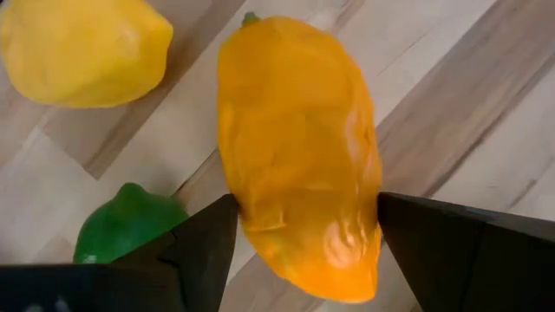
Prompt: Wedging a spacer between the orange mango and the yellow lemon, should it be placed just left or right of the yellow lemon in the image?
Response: right

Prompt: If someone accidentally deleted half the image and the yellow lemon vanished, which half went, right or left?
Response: left

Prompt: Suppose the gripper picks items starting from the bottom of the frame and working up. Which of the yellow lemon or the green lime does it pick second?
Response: the yellow lemon

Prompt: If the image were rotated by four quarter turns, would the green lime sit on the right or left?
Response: left

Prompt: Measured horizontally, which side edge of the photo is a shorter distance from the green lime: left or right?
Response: left

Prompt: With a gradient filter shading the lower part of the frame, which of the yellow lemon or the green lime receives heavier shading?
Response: the green lime

